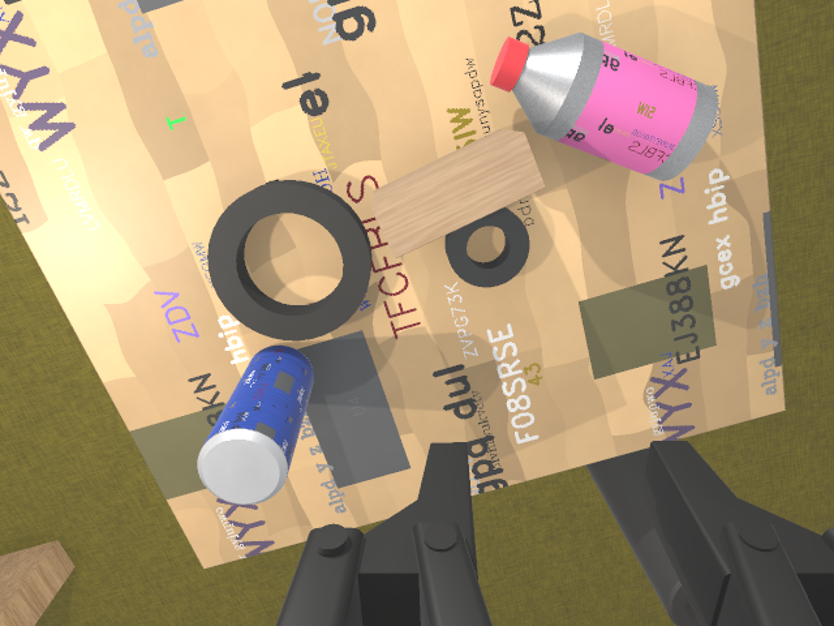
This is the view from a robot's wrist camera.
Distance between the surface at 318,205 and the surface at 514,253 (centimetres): 14.5
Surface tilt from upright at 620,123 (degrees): 70
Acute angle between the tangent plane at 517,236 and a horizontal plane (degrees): 0
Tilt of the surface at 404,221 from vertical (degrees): 90
